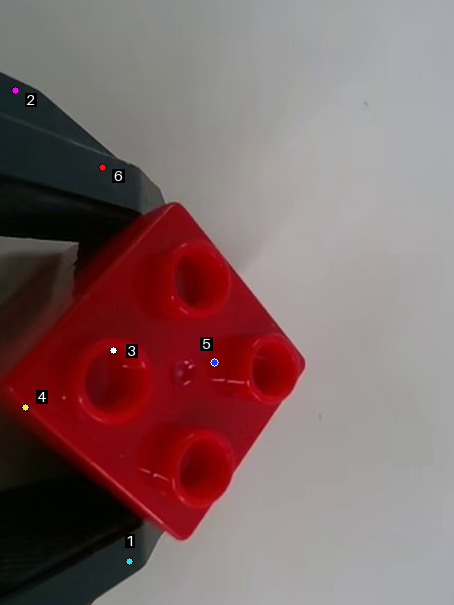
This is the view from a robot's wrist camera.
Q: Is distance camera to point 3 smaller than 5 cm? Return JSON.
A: {"value": false}
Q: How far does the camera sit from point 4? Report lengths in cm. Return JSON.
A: {"value_cm": 6.1}
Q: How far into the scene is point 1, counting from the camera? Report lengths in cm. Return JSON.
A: {"value_cm": 7.2}
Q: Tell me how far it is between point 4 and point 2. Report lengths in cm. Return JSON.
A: {"value_cm": 3.7}
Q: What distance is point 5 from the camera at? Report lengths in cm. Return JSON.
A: {"value_cm": 7.8}
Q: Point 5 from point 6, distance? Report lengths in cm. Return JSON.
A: {"value_cm": 3.2}
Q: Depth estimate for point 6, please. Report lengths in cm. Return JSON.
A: {"value_cm": 7.0}
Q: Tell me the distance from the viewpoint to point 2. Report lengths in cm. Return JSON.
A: {"value_cm": 6.1}
